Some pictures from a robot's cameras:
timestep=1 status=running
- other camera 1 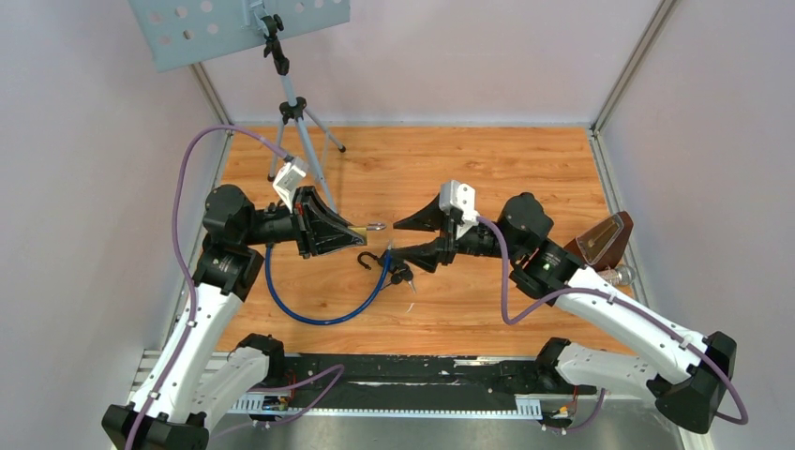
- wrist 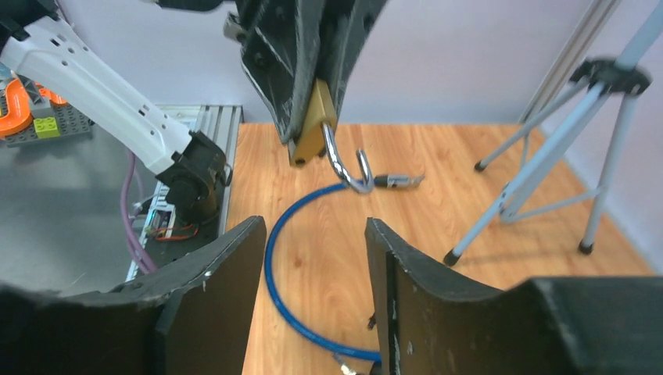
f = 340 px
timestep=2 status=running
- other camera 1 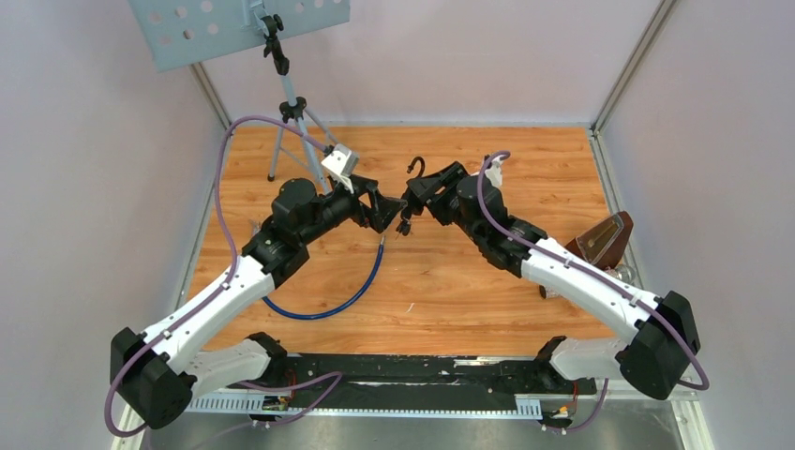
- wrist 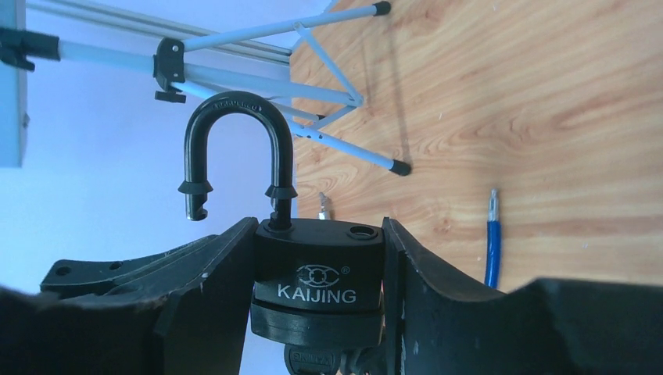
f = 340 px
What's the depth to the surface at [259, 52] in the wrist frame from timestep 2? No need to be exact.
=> 82 centimeters.
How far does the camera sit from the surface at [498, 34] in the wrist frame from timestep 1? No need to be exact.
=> 69 centimeters.
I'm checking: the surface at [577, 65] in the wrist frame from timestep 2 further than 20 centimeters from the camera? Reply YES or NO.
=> YES.
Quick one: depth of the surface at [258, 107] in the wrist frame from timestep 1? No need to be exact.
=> 78 centimeters.
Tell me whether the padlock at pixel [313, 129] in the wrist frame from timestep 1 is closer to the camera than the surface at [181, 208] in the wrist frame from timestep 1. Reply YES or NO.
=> YES.
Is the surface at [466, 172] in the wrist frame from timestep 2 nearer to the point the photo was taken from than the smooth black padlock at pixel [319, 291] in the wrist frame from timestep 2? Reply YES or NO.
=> NO.
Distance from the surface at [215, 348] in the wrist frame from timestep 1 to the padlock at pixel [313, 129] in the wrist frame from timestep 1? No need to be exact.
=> 11 centimeters.
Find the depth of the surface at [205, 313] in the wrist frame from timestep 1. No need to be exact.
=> 7 centimeters.
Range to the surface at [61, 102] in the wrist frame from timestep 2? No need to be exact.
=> 61 centimeters.
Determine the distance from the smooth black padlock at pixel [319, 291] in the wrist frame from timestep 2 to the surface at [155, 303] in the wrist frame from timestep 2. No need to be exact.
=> 7 centimeters.
